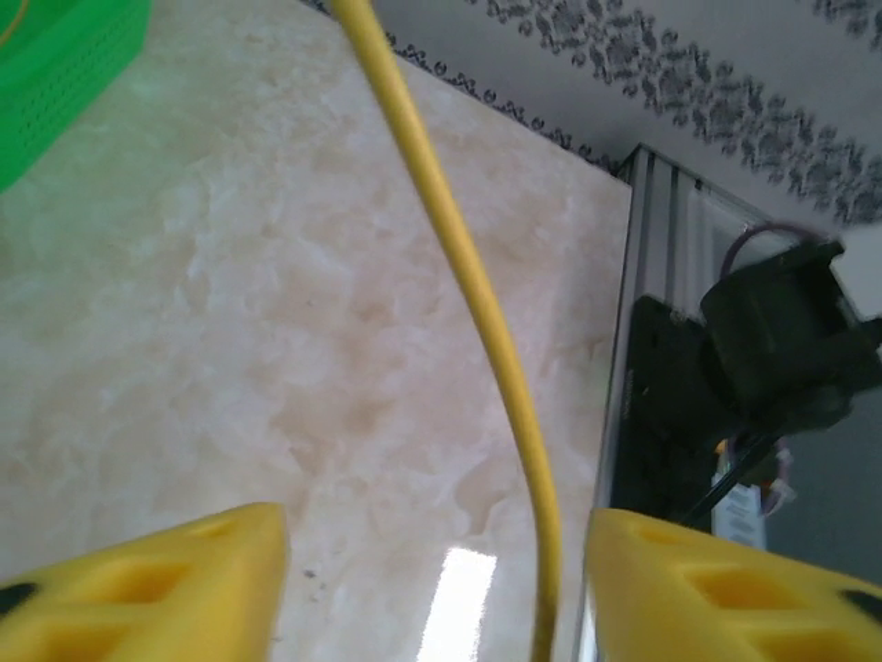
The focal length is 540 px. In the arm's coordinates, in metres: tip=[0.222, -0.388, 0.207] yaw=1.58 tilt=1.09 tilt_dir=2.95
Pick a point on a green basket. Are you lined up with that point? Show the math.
Green basket: at (69, 47)
Where the gripper would land, going straight down: (280, 633)
Offset right in the picture ≈ -0.143 m
Offset up in the picture ≈ 0.215 m
Picture right, in the arm's axes = (cos(yaw), sin(yaw)) = (cos(1.58), sin(1.58)) = (-0.009, 1.000)
Picture up, in the arm's axes = (-sin(yaw), cos(yaw)) = (-1.000, -0.009)
Move = offset right × picture right + offset up × picture up = -0.143 × (-0.009, 1.000) + 0.215 × (-1.000, -0.009) = (-0.214, -0.145) m
Goal = tip + move = (0.222, -0.388) + (-0.214, -0.145) = (0.008, -0.533) m
Length of the move = √((-0.214)² + (-0.145)²) = 0.258 m
Lined up (within 0.02 m)? 0.258 ≥ 0.02, so no
